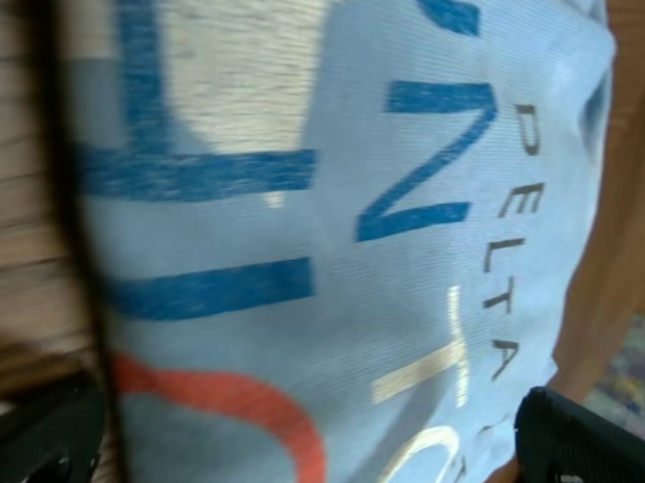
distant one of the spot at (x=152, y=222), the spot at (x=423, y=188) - The spot at (x=423, y=188)
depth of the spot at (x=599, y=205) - 38 centimeters
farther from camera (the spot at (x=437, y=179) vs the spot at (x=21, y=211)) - The spot at (x=437, y=179)
